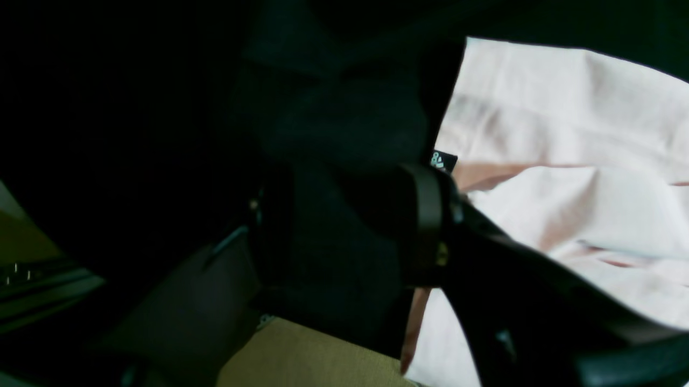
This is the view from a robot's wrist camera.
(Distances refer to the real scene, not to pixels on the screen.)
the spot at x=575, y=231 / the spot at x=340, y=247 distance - 153mm
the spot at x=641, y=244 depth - 172mm
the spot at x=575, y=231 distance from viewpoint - 180mm
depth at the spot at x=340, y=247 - 220mm
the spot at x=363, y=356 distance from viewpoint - 218mm
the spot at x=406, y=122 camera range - 202mm
